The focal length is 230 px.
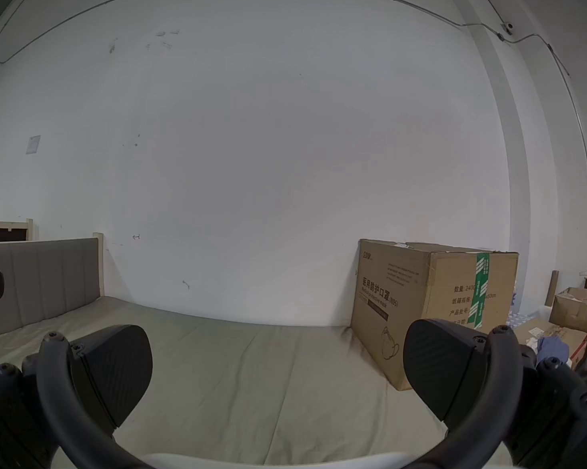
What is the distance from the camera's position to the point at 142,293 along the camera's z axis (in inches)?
43.76

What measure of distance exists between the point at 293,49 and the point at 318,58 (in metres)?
0.172

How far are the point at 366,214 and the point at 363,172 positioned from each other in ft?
0.763

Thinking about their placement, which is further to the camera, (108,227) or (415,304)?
(108,227)

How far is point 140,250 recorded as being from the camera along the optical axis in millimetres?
1103

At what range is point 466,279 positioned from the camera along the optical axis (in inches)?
24.40

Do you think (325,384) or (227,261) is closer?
(325,384)

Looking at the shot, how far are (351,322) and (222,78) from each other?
5.291 ft

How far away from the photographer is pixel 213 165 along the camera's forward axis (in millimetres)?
1121

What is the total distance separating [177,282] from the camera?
113.1cm

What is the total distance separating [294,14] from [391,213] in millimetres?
1534

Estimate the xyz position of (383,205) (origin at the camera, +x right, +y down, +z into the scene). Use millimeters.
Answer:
(506, -157, 1210)

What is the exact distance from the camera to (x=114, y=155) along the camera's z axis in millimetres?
1054

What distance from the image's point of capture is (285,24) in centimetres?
110.0

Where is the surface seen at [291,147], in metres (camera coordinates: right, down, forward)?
(-0.009, -0.462, 1.151)

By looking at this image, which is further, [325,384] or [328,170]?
[328,170]

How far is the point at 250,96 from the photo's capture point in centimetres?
111.5

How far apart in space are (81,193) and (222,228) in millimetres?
1043

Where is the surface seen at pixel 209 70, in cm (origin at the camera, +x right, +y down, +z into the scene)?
(-50.9, -100.0, 108.1)

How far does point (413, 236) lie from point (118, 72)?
2298 millimetres

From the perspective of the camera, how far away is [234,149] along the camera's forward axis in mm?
1126
